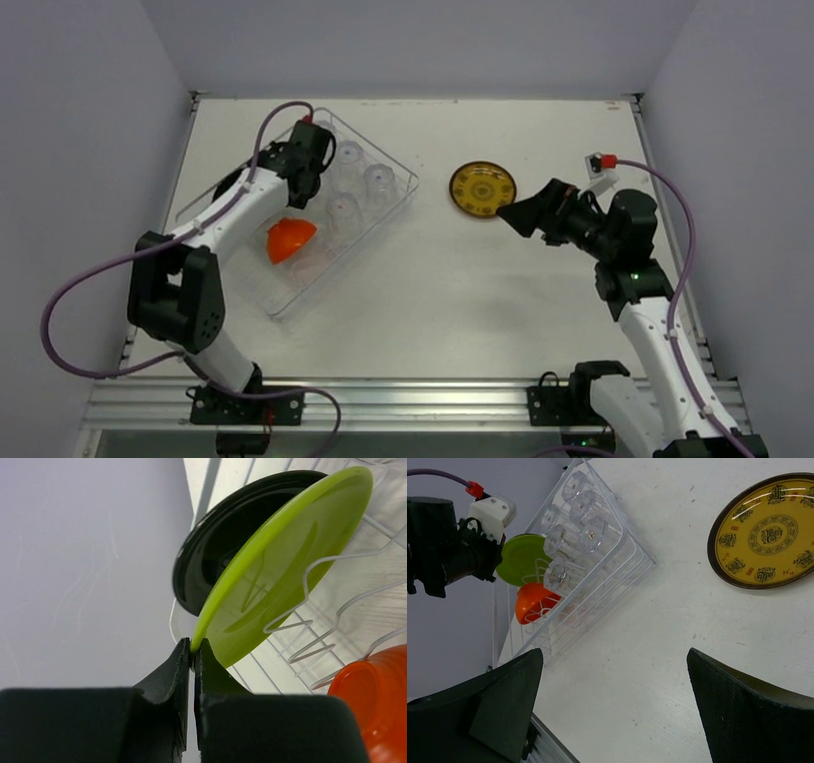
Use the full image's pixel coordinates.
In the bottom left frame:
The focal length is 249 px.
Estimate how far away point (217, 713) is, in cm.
3.2
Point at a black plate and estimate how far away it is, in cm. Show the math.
Position in the image: (216, 553)
Endpoints: (175, 594), (286, 472)
Size in pixels = sqrt((286 - 175)**2 + (594 - 472)**2) = 165 px
Actual size ~ 11.1 cm
Depth = focal length * actual size / size in pixels = 249 * 11.1 / 165 = 16.8 cm
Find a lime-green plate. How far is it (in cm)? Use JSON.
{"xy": [280, 566], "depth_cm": 15.6}
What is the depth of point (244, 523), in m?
0.163
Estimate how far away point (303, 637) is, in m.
0.283
